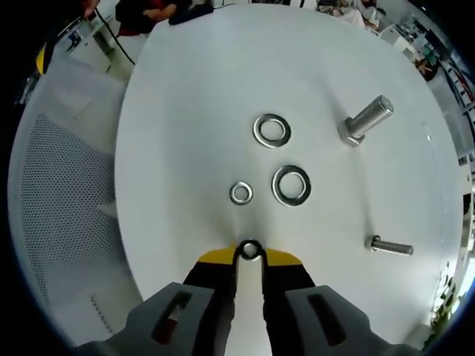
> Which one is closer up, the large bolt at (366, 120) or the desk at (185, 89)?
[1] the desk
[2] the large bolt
[2] the large bolt
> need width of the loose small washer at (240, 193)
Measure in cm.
1.9 centimeters
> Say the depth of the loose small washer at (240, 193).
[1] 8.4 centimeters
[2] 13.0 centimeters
[2] 13.0 centimeters
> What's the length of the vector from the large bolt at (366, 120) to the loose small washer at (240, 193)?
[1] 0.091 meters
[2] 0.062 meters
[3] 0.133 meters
[3] 0.133 meters
